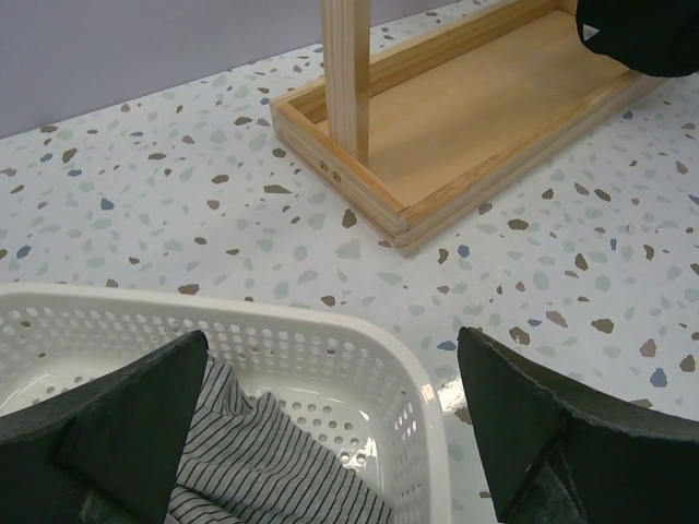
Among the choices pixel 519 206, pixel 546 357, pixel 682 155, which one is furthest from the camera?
pixel 682 155

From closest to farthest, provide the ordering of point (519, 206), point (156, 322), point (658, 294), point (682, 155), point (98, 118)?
point (156, 322) < point (658, 294) < point (519, 206) < point (682, 155) < point (98, 118)

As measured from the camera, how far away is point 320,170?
18.30 inches

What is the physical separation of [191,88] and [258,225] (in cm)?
27.8

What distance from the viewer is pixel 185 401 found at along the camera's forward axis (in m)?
0.13

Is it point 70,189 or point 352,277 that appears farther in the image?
point 70,189

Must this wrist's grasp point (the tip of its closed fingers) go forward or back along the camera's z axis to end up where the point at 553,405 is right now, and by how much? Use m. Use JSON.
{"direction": "back", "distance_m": 0.067}

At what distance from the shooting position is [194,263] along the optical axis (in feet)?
1.36

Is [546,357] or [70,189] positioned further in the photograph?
[70,189]

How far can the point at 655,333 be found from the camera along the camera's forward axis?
370 millimetres

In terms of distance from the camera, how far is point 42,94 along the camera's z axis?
1.689 feet

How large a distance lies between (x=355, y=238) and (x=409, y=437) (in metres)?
0.22

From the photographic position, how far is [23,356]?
1.074ft

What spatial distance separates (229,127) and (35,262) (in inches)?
10.30

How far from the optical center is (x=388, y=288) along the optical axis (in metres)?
0.40

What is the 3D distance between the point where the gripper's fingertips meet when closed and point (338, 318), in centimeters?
13.3

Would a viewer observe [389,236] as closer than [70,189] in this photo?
Yes

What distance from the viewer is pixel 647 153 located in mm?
509

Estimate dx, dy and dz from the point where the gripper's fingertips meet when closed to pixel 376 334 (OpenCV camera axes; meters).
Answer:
(0.021, 0.020, 0.125)

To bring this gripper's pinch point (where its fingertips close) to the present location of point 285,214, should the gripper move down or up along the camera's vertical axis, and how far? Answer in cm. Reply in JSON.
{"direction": "up", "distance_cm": 7.8}

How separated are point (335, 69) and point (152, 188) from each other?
0.820 feet

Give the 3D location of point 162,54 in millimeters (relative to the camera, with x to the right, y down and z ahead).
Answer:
(-255, -277, 553)

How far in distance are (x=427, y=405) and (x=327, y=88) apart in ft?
0.96

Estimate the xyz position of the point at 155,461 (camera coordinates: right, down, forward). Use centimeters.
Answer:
(-5.1, 5.0, 10.7)

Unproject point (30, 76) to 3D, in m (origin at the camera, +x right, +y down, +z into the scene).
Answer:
(-0.385, -0.222, 0.497)

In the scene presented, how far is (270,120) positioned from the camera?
0.54m

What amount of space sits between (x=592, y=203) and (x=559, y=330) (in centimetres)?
17.1
